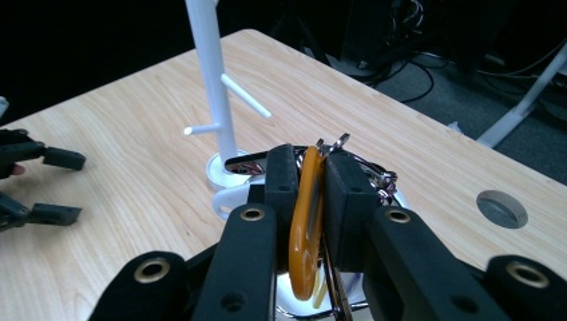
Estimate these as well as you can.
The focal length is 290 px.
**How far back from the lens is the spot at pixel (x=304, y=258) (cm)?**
8 cm

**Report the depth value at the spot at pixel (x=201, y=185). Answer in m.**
0.34 m

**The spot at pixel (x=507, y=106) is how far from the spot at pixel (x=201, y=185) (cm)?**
167 cm

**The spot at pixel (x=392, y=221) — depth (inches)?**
3 in

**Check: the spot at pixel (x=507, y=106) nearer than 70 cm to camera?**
no

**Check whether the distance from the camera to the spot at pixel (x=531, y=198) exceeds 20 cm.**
yes

